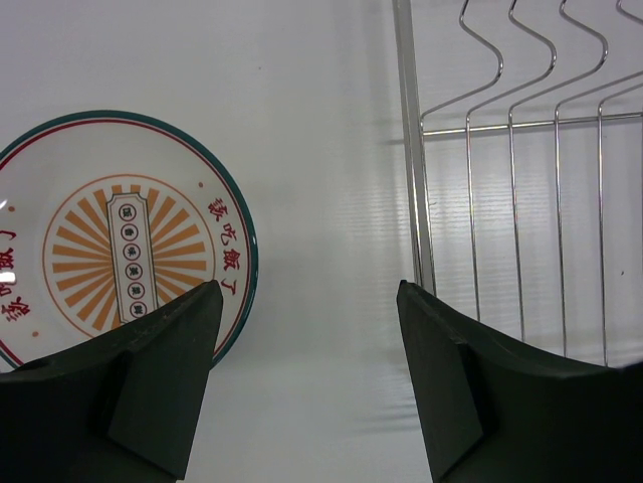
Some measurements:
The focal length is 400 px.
Operator: Give the lateral move that would center the gripper on the dish rack seen at x=525, y=210. Report lengths in inches. Positive means right.
Robot: +6.1
Operator: how far forward along the approach axis is the dish rack seen at x=525, y=210 relative to the finger tips
Report lengths in inches.
Robot: 4.8
